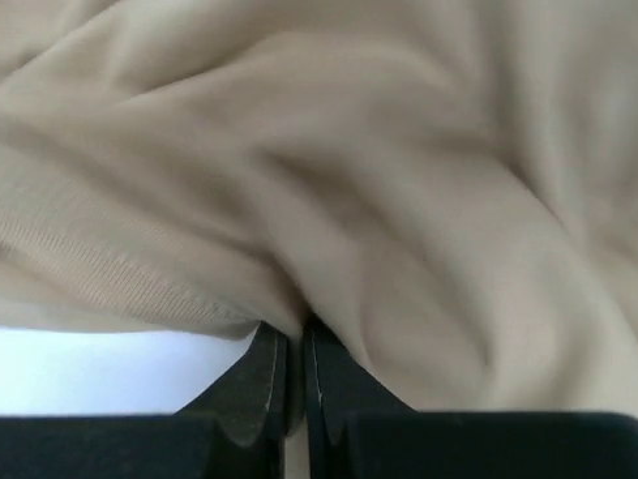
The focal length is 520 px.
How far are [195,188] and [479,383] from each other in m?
0.09

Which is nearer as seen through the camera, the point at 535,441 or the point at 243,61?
the point at 535,441

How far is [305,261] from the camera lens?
135mm

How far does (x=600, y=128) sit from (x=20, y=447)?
152 millimetres

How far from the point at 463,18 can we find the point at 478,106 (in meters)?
0.02

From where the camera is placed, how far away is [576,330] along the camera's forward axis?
5.37 inches

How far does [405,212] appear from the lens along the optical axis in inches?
5.52

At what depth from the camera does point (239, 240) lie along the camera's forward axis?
139 millimetres

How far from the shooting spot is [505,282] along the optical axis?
5.43 inches

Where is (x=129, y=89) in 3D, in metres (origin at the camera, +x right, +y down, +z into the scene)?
(-0.053, -0.042, 0.144)

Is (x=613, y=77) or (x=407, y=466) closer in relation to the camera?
(x=407, y=466)

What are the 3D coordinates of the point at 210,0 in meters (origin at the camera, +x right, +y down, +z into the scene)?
(-0.029, -0.064, 0.136)

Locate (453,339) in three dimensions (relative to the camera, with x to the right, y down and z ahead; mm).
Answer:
(37, 28, 141)

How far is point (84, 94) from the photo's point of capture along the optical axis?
143mm

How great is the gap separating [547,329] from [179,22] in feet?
0.42

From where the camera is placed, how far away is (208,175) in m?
0.14

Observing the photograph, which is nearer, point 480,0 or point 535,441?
point 535,441

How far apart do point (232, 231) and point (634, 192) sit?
113mm

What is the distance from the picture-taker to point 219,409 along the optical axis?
3.10 inches

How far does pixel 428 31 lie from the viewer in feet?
0.46

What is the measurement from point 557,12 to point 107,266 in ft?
0.44
